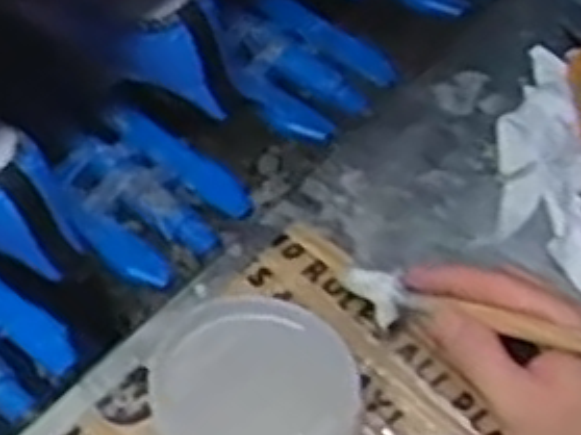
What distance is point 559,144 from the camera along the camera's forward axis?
2.417 ft

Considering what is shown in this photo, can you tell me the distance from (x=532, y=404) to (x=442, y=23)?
0.370m

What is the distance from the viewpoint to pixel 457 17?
87.7cm

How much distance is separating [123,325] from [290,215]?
19.2 centimetres

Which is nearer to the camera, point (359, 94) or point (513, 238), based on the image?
point (513, 238)

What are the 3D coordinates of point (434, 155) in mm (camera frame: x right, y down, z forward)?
(87, -38, 763)

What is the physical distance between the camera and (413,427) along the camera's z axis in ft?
2.112

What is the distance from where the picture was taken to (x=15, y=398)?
2.277 feet

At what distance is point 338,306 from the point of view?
0.678m

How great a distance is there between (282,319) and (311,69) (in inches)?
10.99

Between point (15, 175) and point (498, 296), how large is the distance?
262 millimetres

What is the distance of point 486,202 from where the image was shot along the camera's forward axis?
73.9cm

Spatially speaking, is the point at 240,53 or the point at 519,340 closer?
the point at 519,340

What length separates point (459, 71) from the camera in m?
0.795

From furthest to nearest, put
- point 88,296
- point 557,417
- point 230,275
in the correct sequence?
point 88,296
point 230,275
point 557,417

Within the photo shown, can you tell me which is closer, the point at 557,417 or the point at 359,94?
the point at 557,417

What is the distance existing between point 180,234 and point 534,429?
0.865 feet

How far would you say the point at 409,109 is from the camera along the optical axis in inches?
30.75

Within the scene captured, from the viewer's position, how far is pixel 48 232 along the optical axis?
2.285 ft

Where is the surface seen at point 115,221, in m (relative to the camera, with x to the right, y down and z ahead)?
(-0.107, 0.002, 0.771)

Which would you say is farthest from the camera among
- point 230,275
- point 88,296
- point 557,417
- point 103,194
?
point 88,296

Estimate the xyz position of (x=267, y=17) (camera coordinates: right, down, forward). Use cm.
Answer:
(-1.6, -13.8, 86.7)
